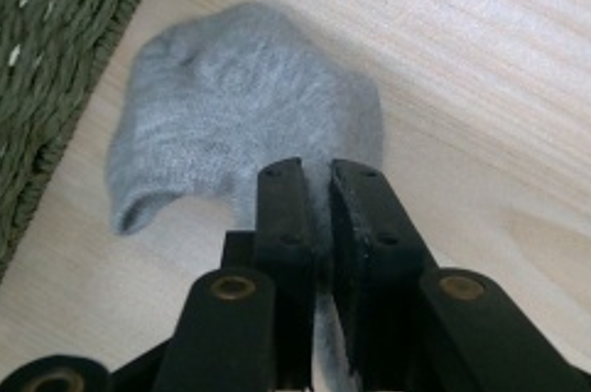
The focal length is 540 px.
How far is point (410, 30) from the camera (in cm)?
16.1
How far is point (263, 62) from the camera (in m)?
0.15
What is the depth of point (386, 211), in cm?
8.8
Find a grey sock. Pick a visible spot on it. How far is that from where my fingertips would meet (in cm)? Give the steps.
Where the fingertips would meet: pixel (310, 202), depth ≈ 11.2 cm
Grey sock: pixel (241, 101), depth ≈ 14.7 cm
Forward = object depth - fingertip depth = 14.7 - 11.2 = 3.5 cm
Right of the fingertips ≈ -1.6 cm
Down from the fingertips ≈ -2.6 cm
Distance = √(forward² + right² + down²) = √(3.5² + (-1.6)² + (-2.6)²) = 4.6 cm
